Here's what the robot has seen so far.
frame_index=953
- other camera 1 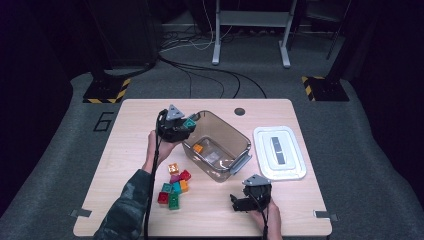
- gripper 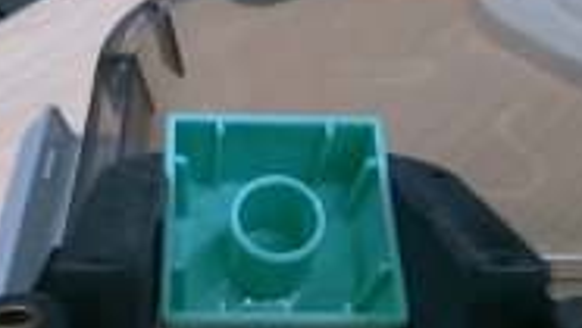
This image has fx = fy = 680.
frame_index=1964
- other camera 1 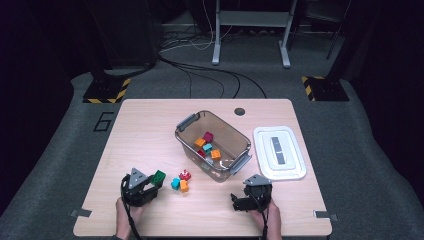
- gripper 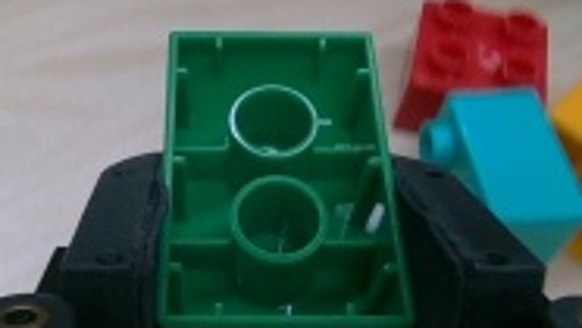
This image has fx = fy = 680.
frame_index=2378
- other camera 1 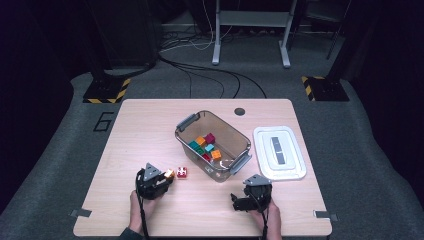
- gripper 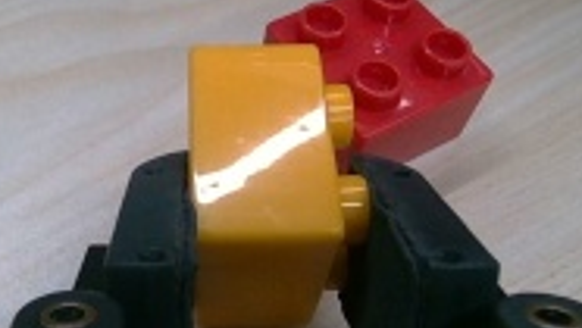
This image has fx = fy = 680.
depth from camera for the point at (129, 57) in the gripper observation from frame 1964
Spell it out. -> One hundred eighty-eight millimetres.
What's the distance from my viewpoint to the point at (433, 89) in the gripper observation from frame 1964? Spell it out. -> One hundred sixty-eight millimetres.
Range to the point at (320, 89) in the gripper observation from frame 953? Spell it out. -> Two hundred twenty-one millimetres.
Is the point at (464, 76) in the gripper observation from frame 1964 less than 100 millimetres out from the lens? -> No.
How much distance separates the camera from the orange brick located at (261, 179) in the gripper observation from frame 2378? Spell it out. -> Eighty-four millimetres.
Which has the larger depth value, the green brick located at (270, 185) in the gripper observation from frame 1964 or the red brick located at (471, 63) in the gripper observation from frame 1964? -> The red brick.
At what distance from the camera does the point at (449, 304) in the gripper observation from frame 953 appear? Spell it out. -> Seventy-eight millimetres.
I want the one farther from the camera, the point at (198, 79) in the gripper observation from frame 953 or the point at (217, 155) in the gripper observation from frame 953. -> The point at (198, 79) in the gripper observation from frame 953.
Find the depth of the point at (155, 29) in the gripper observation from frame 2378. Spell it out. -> One hundred fifty-four millimetres.
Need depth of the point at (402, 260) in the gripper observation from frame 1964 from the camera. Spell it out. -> Ninety-one millimetres.
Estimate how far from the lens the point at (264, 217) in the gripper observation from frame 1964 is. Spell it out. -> One hundred millimetres.
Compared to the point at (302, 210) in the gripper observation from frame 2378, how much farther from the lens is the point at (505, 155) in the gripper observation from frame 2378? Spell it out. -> Sixty-five millimetres.
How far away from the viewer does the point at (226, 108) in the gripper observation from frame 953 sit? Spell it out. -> Two hundred eighteen millimetres.
